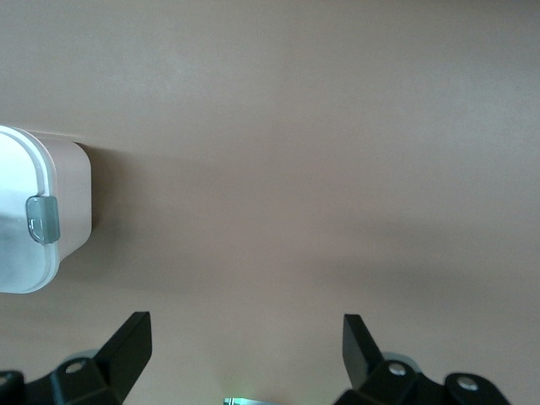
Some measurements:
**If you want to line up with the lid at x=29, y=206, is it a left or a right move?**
Confirmed: left.

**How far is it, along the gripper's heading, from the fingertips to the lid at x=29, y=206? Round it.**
Still 11 in.

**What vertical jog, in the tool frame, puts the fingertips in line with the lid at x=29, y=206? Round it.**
It's 1 in up.

